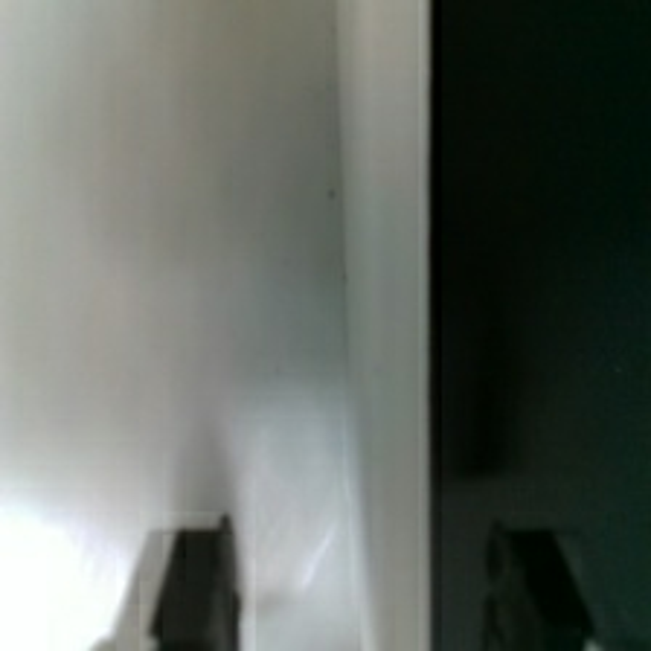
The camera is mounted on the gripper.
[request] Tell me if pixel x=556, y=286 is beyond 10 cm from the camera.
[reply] No.
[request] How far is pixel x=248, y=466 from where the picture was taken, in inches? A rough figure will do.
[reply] About 3 in.
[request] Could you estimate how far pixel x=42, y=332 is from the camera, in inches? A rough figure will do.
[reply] About 3 in.
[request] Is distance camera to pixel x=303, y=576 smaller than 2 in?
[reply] No.
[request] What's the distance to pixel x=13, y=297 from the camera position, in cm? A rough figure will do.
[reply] About 7 cm.
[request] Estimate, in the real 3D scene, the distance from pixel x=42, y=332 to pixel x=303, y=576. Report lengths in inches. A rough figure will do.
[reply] About 2 in.
